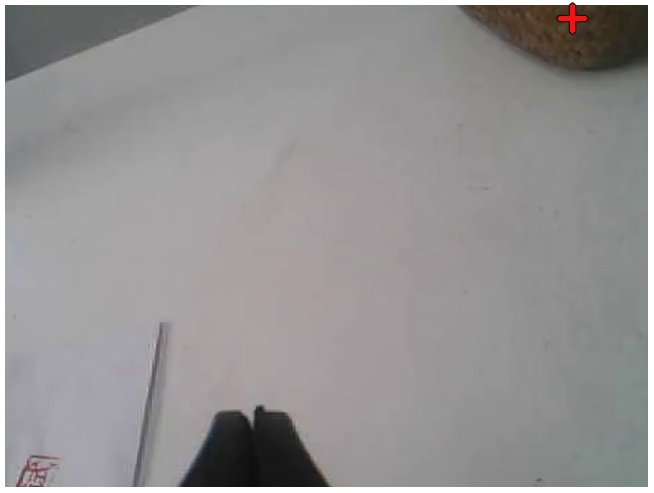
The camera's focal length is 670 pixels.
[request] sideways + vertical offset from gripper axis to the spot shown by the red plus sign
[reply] Adjust 6.7 inches to the right and 3.0 inches up.
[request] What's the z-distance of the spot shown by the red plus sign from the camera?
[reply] The spot shown by the red plus sign sits about 13.9 inches away.
